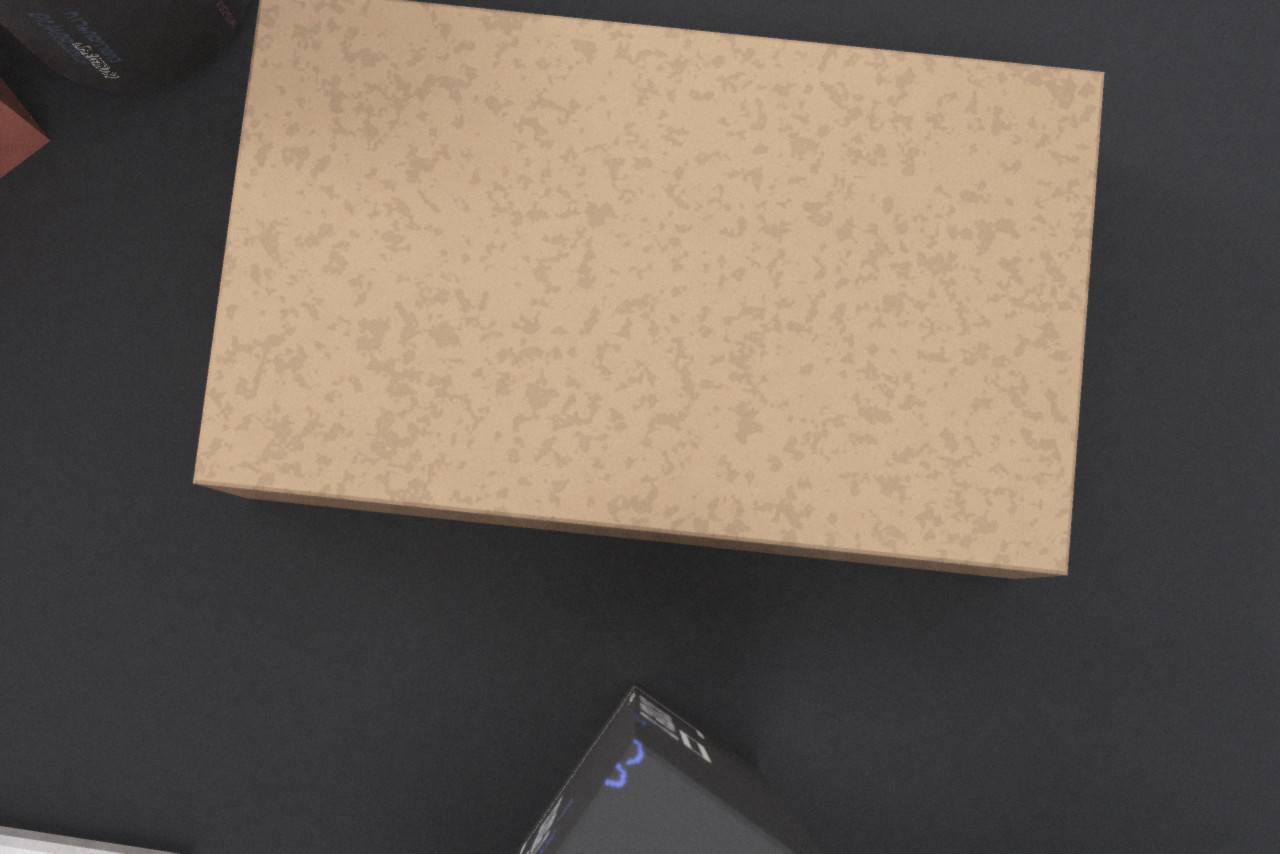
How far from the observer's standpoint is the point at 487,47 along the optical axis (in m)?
0.349

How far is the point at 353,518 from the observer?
0.385 m

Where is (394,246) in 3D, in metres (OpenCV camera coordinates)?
(-0.054, -0.039, 0.343)

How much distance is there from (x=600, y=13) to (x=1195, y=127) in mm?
153

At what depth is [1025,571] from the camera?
13.36 inches

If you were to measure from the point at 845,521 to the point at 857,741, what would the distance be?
0.071 metres

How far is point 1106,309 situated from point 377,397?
182 millimetres

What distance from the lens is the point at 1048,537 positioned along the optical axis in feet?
1.105

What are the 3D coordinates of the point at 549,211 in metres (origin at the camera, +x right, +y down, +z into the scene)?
(-0.020, -0.047, 0.344)

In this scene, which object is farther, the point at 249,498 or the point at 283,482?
the point at 249,498

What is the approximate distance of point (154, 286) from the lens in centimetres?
39.1

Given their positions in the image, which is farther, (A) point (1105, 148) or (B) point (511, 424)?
(A) point (1105, 148)

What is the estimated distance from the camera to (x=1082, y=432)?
0.388 metres

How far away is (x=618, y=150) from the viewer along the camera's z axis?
34.6 centimetres

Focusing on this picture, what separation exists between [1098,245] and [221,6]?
0.733ft

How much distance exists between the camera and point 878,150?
346 millimetres

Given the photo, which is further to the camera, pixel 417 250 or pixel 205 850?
pixel 205 850

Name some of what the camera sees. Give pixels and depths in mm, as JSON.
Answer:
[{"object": "box", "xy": [657, 285], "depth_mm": 343}]
